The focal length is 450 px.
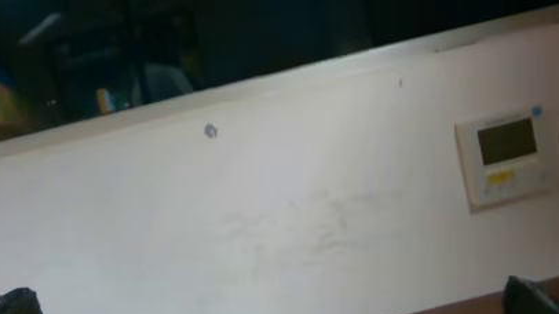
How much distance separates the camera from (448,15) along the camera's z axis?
2.199 ft

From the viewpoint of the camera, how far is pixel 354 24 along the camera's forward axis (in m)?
0.661

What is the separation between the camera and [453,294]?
26.66 inches

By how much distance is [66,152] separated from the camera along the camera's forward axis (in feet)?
2.022

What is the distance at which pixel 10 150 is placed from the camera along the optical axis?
616mm

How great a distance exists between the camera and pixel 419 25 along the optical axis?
668mm

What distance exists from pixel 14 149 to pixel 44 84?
0.104 m

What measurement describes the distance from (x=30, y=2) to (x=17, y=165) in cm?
24.0

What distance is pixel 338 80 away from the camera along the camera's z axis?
635mm

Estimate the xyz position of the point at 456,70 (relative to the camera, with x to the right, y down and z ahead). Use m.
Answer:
(0.251, -0.123, 0.647)

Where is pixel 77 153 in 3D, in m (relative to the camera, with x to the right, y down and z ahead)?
(-0.287, -0.005, 0.618)

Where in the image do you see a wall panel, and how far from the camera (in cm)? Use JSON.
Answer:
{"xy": [508, 156], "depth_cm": 66.0}

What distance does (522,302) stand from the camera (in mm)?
91

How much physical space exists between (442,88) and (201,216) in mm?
389

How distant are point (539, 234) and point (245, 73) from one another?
494mm
